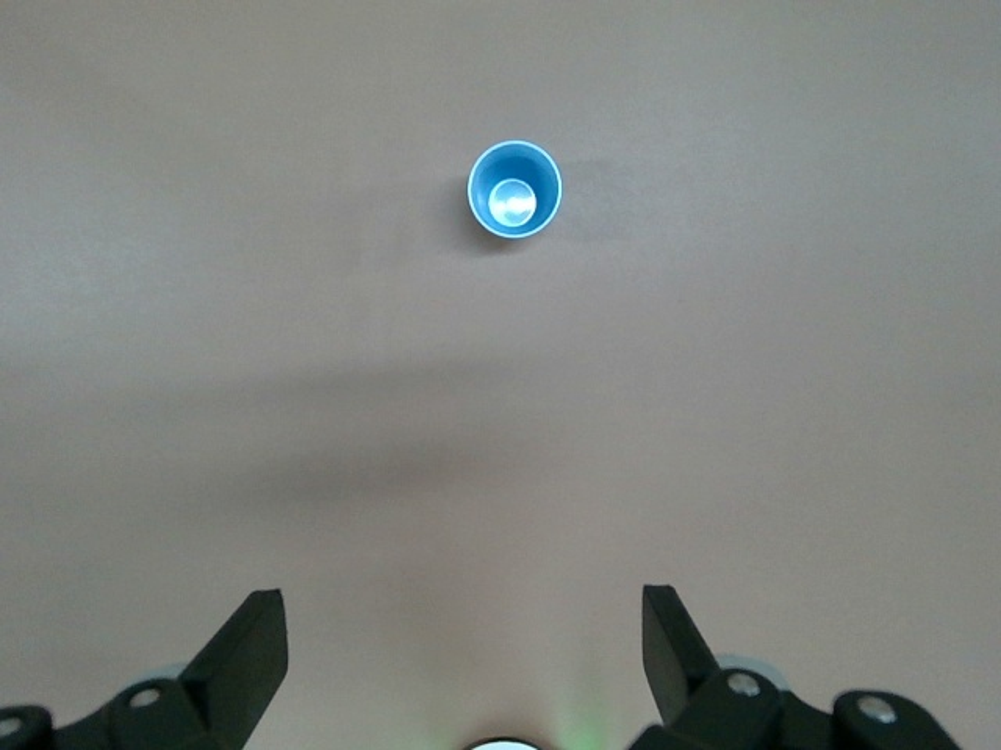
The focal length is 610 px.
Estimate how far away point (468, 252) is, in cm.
61.7
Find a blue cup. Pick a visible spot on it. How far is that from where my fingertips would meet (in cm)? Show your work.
Where the fingertips would meet: pixel (464, 597), depth ~ 16.4 cm
Blue cup: pixel (516, 186), depth ~ 59.5 cm
Ahead = object depth - fingertip depth = 59.5 - 16.4 = 43.1 cm
Right of the fingertips ~ 2.3 cm
Down from the fingertips ~ -24.8 cm
Total distance = sqrt(ahead**2 + right**2 + down**2) = sqrt(43.1**2 + 2.3**2 + (-24.8)**2) = 49.8 cm
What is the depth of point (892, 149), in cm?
59.4
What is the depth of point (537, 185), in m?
0.576
